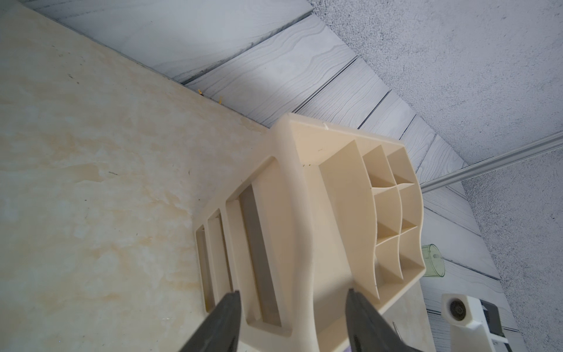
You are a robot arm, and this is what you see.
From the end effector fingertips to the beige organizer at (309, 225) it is 4 centimeters.
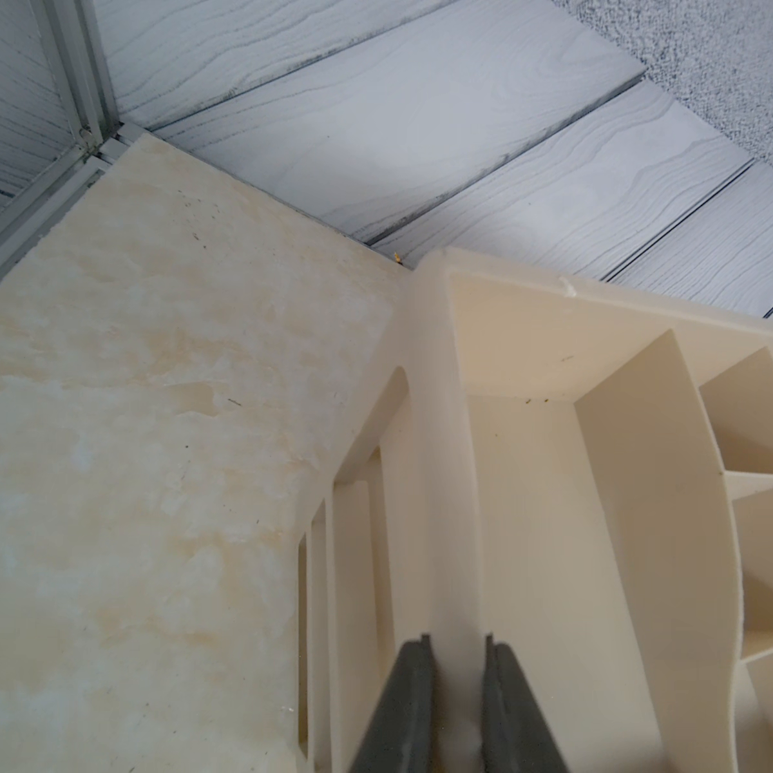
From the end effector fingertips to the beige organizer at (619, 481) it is 11 centimeters.
